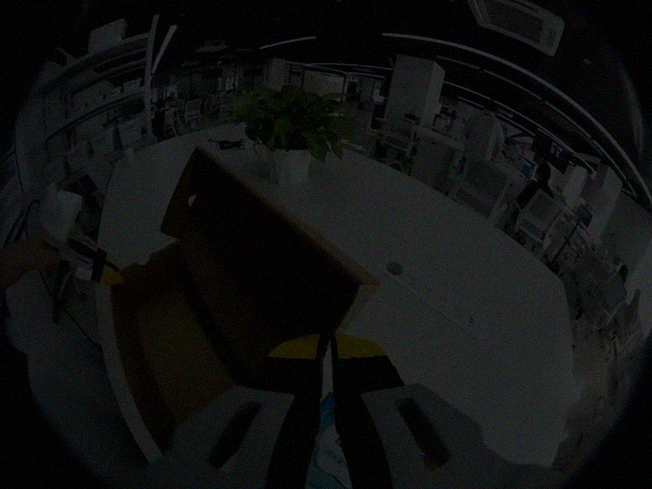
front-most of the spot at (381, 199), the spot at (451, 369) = the spot at (451, 369)
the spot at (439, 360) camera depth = 0.291 m
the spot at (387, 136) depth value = 2.907 m
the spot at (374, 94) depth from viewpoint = 4.925 m
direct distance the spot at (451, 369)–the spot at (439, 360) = 0.032 m
